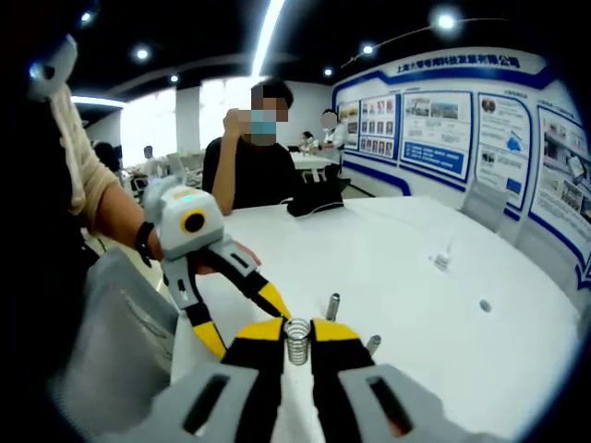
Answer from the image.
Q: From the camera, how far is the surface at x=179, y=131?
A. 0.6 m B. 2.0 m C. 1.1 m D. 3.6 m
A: D.
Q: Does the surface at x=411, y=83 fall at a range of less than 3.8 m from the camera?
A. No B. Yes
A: B.
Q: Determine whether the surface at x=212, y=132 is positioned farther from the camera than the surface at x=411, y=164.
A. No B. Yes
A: B.
